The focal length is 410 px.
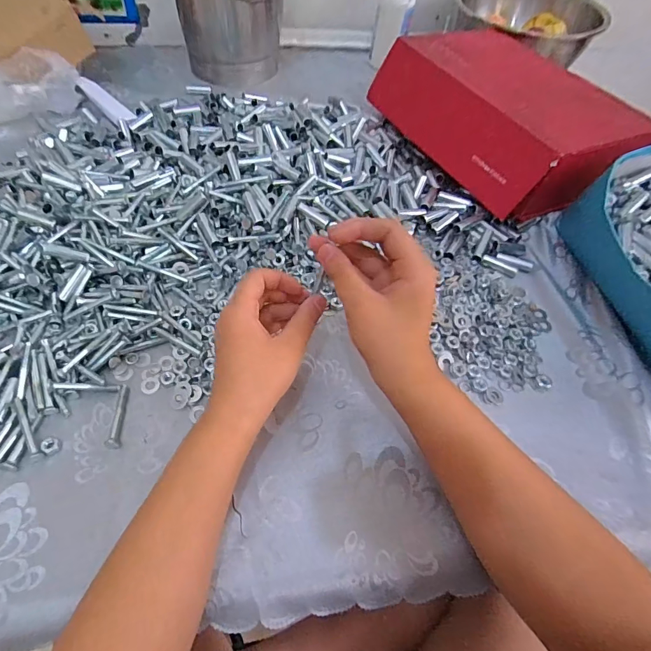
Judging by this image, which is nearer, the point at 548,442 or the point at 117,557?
the point at 117,557

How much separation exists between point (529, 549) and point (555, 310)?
27.4 centimetres

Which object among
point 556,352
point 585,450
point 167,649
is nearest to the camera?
point 167,649

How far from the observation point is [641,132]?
512 millimetres

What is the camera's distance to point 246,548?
0.897 ft

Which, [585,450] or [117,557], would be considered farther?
[585,450]

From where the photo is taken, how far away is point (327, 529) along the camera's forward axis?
288mm

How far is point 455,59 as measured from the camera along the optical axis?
575mm

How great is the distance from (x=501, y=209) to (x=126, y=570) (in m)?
0.507

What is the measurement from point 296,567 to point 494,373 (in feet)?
0.808

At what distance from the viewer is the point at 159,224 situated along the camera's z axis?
0.437 meters

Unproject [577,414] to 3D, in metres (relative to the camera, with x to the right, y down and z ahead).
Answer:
(0.220, 0.081, 0.374)

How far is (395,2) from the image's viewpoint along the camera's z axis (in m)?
0.715

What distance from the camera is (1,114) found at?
21.67 inches

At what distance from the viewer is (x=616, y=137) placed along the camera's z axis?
0.504 meters

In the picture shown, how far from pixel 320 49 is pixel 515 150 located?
49.0cm

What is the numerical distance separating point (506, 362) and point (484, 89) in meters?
0.336

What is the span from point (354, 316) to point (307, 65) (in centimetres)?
65.6

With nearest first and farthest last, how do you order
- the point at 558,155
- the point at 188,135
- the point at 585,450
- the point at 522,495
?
the point at 522,495 → the point at 585,450 → the point at 558,155 → the point at 188,135

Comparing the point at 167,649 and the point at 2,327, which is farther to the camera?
the point at 2,327

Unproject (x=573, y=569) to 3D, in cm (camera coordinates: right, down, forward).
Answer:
(14.6, 14.6, 24.1)

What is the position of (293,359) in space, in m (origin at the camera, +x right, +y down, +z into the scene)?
(-0.025, 0.026, 0.294)

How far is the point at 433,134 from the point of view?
22.31 inches
